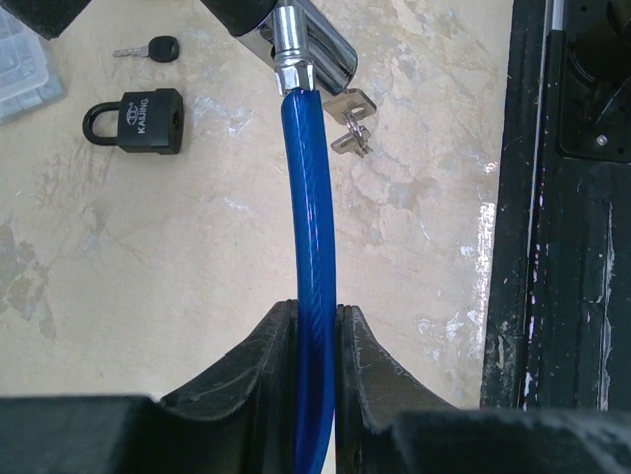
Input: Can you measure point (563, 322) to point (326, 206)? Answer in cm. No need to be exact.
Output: Approximately 31 cm.
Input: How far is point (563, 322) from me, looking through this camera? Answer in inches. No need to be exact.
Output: Looks like 14 in.
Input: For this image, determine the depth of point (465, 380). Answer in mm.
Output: About 353 mm.
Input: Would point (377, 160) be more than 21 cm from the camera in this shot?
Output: yes
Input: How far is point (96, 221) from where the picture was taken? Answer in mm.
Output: 399 mm or so.
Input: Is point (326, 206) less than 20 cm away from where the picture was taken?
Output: yes
